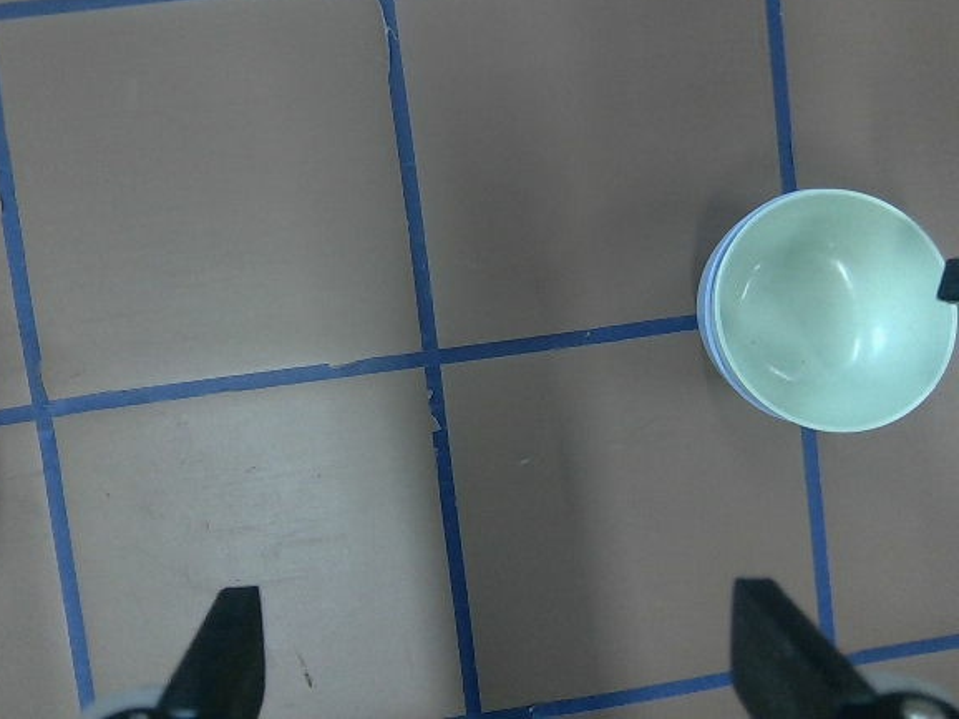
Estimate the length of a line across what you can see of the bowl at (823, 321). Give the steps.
True size ≈ 13.5 cm
Edge pixels: (827, 190), (827, 430)
Size in the image = 430 - 190 = 240 px
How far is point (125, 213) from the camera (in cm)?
46.8
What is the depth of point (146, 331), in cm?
47.2
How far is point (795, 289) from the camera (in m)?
0.485
